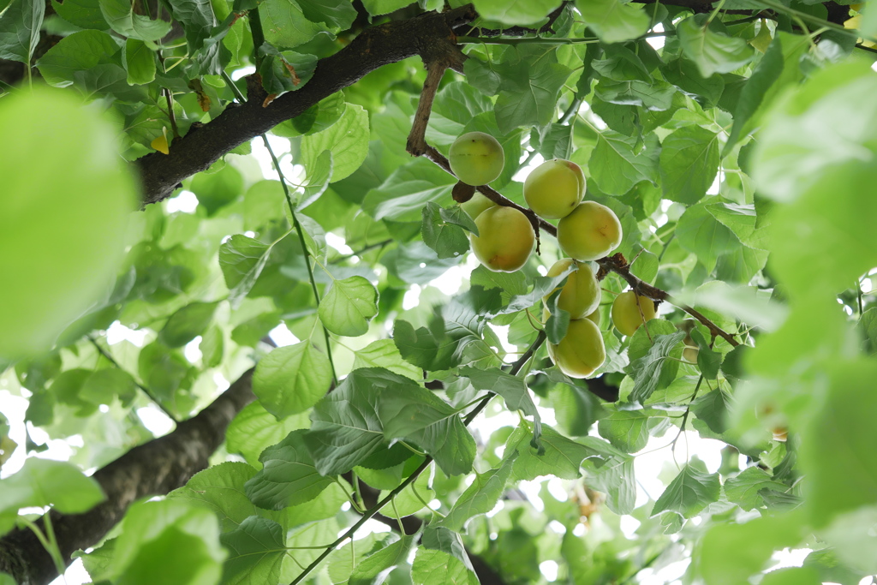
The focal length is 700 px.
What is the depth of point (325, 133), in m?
0.48
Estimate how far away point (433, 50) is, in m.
0.40
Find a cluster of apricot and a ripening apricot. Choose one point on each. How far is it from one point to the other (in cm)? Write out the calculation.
Cluster of apricot: at (573, 240), depth ~ 44.6 cm
Ripening apricot: at (589, 231), depth ~ 44.0 cm
Difference across the image ~ 1.0 cm
Depth difference = 44.6 - 44.0 = 0.6 cm
Total distance = sqrt(difference across the image**2 + depth difference**2) = sqrt(1.0**2 + 0.6**2) = 1.2 cm
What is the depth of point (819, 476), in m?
0.17
